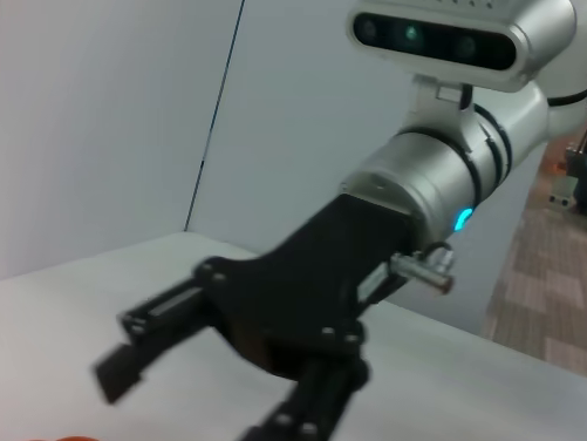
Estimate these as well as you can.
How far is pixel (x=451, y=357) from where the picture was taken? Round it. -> 0.71 m.
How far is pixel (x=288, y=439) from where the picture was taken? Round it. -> 0.26 m.
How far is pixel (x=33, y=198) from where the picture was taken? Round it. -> 0.61 m.
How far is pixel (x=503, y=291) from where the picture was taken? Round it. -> 3.87 m.
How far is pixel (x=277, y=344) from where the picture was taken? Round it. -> 0.29 m.
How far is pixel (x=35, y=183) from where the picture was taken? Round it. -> 0.61 m.
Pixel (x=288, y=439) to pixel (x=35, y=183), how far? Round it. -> 0.42 m.
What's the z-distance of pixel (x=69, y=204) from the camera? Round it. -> 0.66 m.
